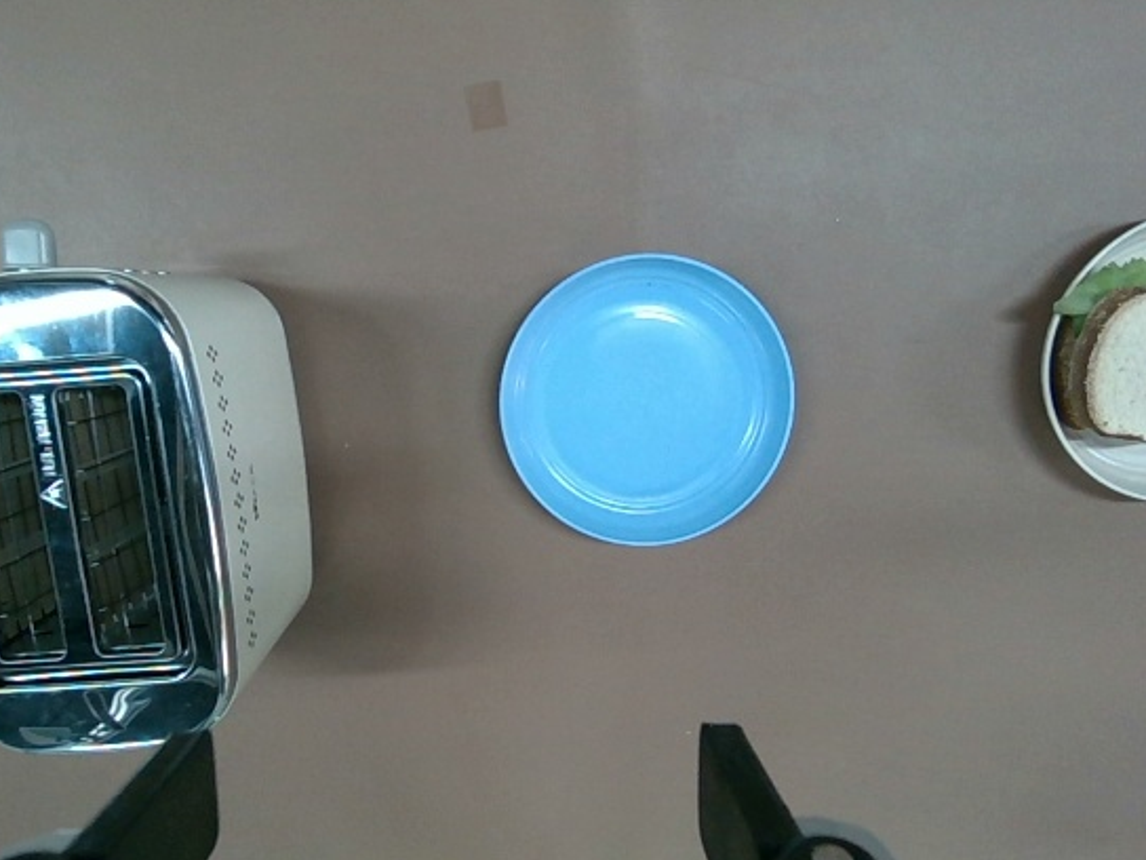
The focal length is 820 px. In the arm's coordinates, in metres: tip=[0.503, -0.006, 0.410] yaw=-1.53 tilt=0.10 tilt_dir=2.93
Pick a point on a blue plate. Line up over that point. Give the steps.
Blue plate: at (645, 397)
Spot straight below the gripper: (513, 417)
Error right in the picture ≈ 0.092 m
Error up in the picture ≈ 0.011 m
Picture right, in the arm's axes = (cos(yaw), sin(yaw)) = (cos(-1.53), sin(-1.53)) = (0.041, -0.999)
Picture up, in the arm's axes = (-sin(yaw), cos(yaw)) = (0.999, 0.041)
Move = error right * picture right + error up * picture up = 0.092 * (0.041, -0.999) + 0.011 * (0.999, 0.041) = (0.015, -0.091) m
New position = tip + move = (0.503, -0.006) + (0.015, -0.091) = (0.518, -0.097) m
Distance to move = sqrt(0.015^2 + (-0.091)^2) = 0.092 m
Already lined up (within 0.02 m)? 0.092 >= 0.02, so no
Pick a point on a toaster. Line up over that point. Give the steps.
Toaster: at (97, 433)
Spot straight below the gripper: (513, 417)
Error right in the picture ≈ -0.207 m
Error up in the picture ≈ 0.020 m
Picture right, in the arm's axes = (cos(yaw), sin(yaw)) = (cos(-1.53), sin(-1.53)) = (0.041, -0.999)
Picture up, in the arm's axes = (-sin(yaw), cos(yaw)) = (0.999, 0.041)
Move = error right * picture right + error up * picture up = -0.207 * (0.041, -0.999) + 0.020 * (0.999, 0.041) = (0.011, 0.208) m
New position = tip + move = (0.503, -0.006) + (0.011, 0.208) = (0.514, 0.202) m
Distance to move = sqrt(0.011^2 + 0.208^2) = 0.208 m
Already lined up (within 0.02 m)? 0.208 >= 0.02, so no
